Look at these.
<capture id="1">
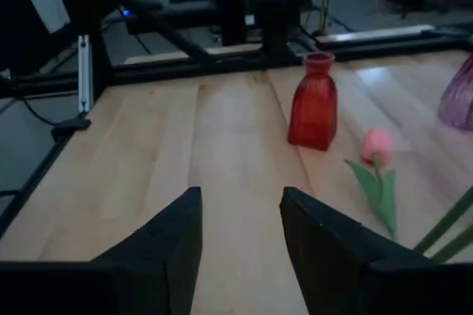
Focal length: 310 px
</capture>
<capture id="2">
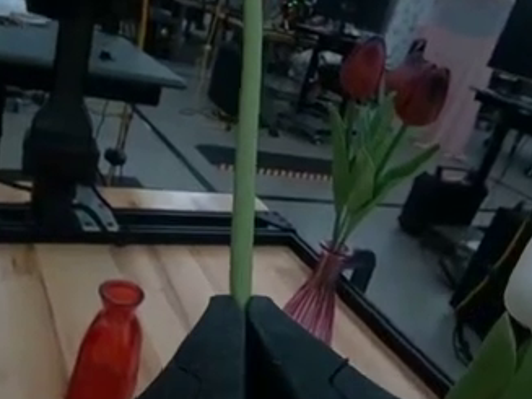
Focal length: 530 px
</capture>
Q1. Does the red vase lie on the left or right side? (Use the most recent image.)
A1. left

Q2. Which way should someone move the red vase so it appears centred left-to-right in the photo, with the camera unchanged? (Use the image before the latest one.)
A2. left

